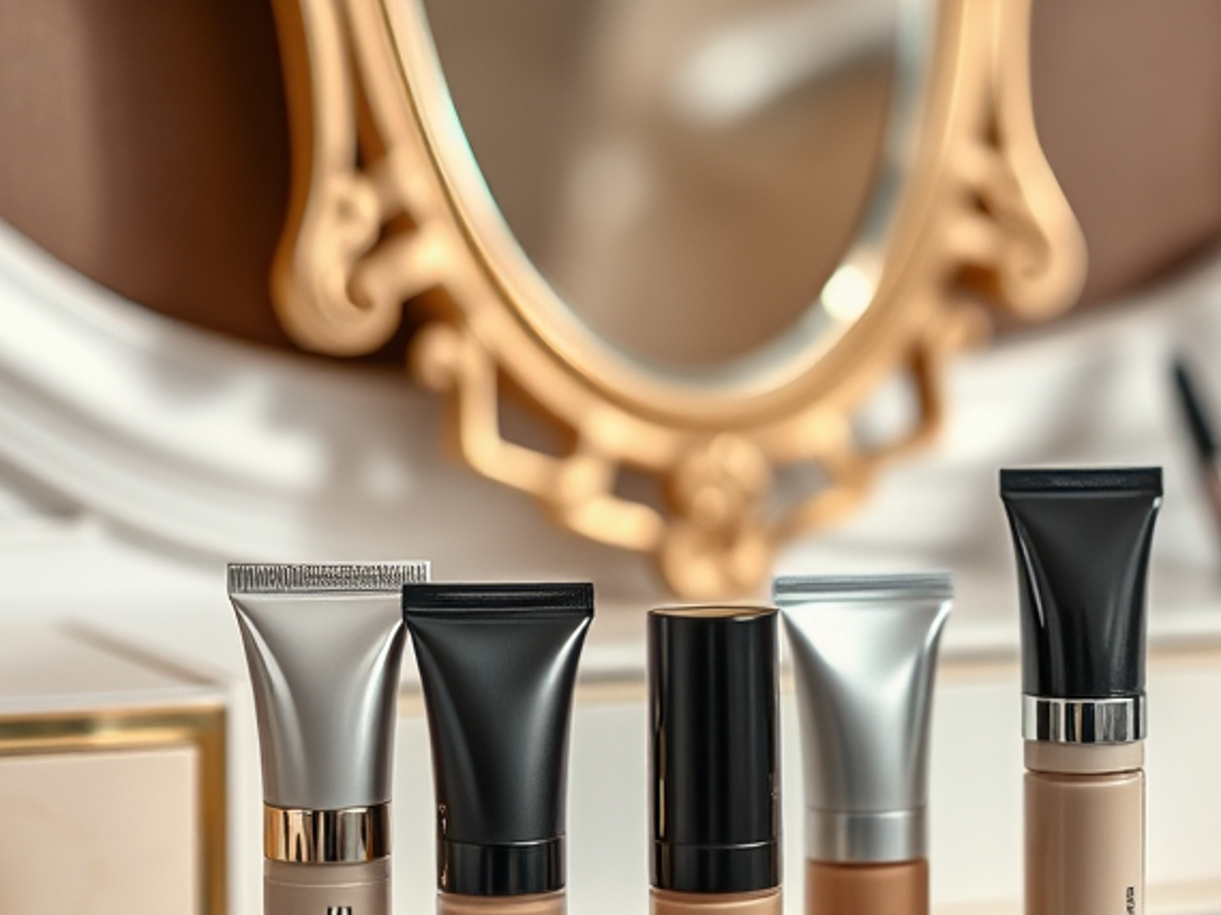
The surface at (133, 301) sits 72.9 centimetres from the camera.
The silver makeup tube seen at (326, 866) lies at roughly 52.3 centimetres from the camera.
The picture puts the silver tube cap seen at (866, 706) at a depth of 55.8 centimetres.
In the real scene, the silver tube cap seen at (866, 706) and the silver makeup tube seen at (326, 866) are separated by 9.4 centimetres, point to point.
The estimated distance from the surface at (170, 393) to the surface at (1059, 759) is 25.6 centimetres.
